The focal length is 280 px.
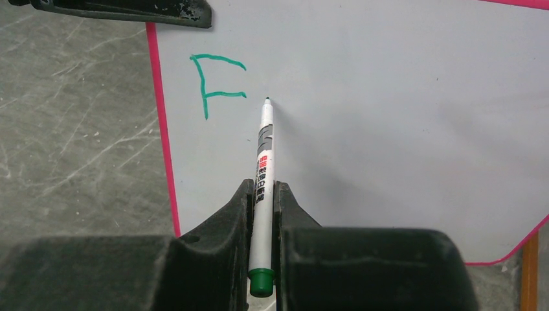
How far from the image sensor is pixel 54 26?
0.400 m

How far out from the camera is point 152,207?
13.96 inches

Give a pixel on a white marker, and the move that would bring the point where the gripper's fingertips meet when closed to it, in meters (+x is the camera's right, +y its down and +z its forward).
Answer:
[264, 151], offset (-0.003, -0.020, 0.004)

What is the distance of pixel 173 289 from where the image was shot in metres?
0.042

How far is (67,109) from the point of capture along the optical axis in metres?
0.371

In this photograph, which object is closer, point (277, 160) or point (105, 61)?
point (277, 160)

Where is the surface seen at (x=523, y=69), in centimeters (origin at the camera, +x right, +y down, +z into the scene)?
(18.4, -6.4, 21.0)

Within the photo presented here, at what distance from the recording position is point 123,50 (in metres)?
0.407

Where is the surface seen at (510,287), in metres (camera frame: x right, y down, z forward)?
(0.333, 0.192, 0.401)

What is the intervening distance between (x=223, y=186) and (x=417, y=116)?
0.585 ft

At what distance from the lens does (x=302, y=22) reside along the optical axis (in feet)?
0.593

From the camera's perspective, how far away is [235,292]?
7.6 centimetres

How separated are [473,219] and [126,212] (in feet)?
1.353

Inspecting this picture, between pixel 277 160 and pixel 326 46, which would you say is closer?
pixel 326 46

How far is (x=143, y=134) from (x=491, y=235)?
1.506ft

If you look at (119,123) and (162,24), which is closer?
(162,24)

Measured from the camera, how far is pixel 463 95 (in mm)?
221

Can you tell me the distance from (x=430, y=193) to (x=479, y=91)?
11.1 centimetres
